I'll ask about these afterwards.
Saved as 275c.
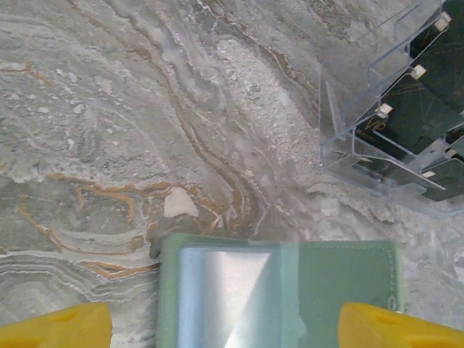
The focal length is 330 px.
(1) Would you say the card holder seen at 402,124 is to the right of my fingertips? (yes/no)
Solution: Yes.
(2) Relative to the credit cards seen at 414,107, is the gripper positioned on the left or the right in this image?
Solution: Left.
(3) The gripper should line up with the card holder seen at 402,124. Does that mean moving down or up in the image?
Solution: Up.
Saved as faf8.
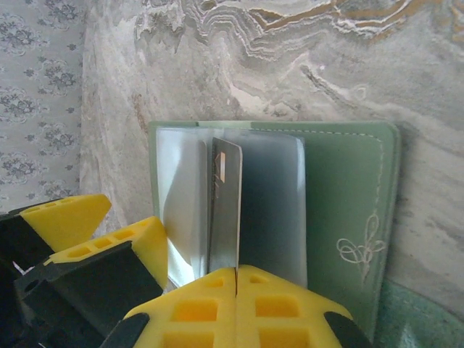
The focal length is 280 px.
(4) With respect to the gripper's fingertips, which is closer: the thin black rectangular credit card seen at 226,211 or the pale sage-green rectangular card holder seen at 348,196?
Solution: The thin black rectangular credit card.
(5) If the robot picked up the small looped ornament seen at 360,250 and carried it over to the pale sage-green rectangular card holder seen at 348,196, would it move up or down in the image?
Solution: Up.
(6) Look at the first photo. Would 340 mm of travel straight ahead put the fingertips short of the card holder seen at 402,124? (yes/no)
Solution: No.
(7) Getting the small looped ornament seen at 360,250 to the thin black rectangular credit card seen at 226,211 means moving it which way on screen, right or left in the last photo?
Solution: Left.
